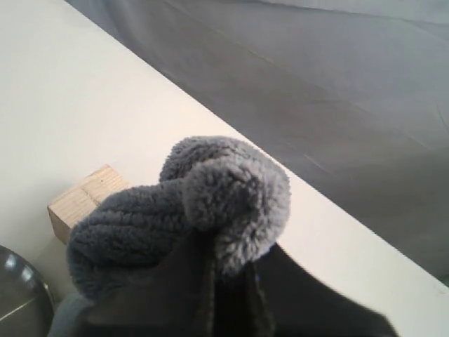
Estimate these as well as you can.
In this picture, how far from the camera is the surface at 417,110, in cm?

86.6 centimeters

the camera and the towel at 211,204 less than 19 centimeters apart? Reply YES or NO.

YES

closer one? the cube at 88,200 / the surface at 161,25

the cube at 88,200

What's nearer the camera in this picture, the surface at 426,196 or the plate at 21,295?

the plate at 21,295

Compute the norm of the vector from the plate at 21,295 to the towel at 211,204. Measure in cm.

38.8 centimeters

Guess how far the surface at 157,61 is from the lens. Measure in cm.

130.5 centimeters

